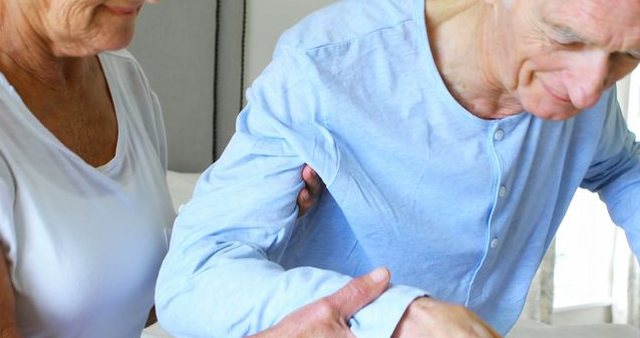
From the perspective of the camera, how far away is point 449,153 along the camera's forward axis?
4.09 feet

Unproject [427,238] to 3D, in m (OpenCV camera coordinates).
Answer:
(0.14, 0.09, 1.26)

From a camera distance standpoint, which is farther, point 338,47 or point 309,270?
point 338,47

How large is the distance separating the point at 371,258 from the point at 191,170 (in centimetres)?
222

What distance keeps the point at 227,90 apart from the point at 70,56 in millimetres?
2107

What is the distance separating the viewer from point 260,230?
1.14m

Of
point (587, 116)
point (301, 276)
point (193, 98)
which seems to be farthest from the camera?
point (193, 98)

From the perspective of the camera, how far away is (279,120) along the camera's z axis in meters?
1.19

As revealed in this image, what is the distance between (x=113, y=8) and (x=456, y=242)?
0.56 metres

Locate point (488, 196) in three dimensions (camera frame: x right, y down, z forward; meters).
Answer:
(0.23, 0.04, 1.27)

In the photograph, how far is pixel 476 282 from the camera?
1.32 meters

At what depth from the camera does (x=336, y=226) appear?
1.29 m

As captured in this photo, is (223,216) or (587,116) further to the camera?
(587,116)

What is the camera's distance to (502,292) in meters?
1.39

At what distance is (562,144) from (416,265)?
30cm

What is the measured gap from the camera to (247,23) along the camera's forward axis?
11.9ft

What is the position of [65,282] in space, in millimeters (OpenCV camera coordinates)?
(-322, 144, 1226)

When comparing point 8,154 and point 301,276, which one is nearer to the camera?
point 301,276

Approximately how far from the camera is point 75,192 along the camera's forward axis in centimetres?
128

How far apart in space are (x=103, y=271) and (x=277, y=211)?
278mm

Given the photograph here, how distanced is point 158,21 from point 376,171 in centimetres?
212

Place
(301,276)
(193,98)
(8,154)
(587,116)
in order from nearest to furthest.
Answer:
1. (301,276)
2. (8,154)
3. (587,116)
4. (193,98)

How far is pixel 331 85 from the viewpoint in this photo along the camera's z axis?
1196 mm
